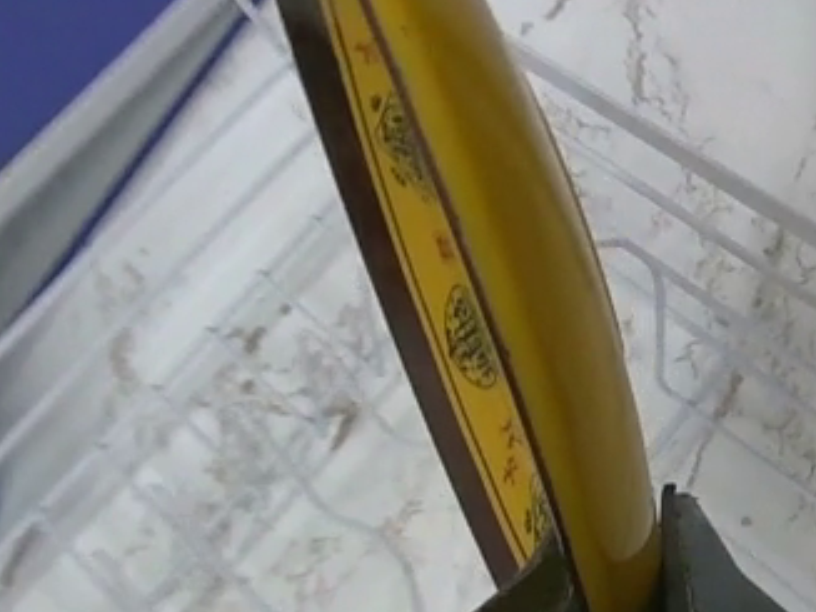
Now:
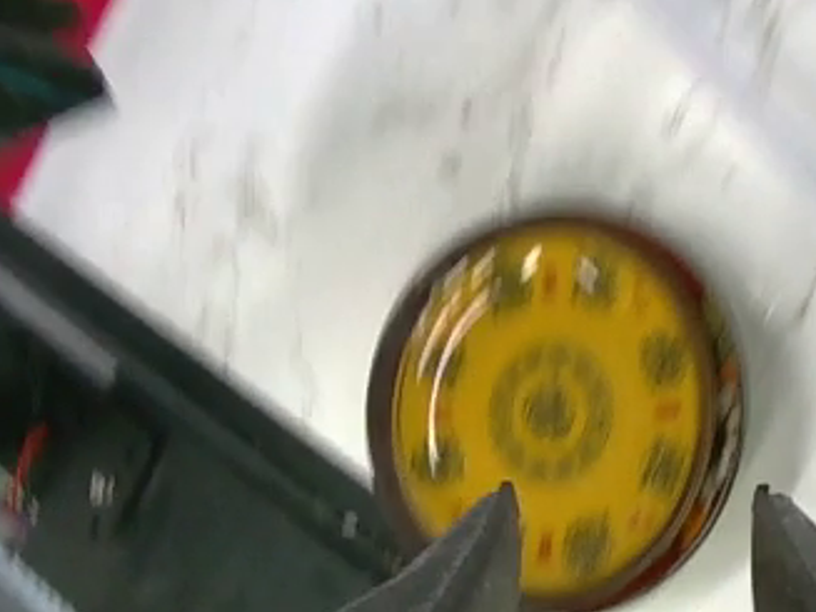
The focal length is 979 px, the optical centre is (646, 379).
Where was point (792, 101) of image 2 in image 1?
out of view
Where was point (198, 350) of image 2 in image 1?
out of view
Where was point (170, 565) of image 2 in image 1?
out of view
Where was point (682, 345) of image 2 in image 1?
out of view
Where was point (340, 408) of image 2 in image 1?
out of view
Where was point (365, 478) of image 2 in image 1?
out of view
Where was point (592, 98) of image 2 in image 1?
out of view
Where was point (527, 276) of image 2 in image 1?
out of view
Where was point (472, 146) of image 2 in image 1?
out of view
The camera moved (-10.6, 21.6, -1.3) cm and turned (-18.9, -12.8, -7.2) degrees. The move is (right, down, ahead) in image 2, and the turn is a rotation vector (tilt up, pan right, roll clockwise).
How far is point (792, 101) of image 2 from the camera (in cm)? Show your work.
Same point in image 1: out of view, so can't triangulate
Depth by eye: about 38.2 cm
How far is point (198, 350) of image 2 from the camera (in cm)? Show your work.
Same point in image 1: out of view, so can't triangulate
Depth by eye: about 47.7 cm
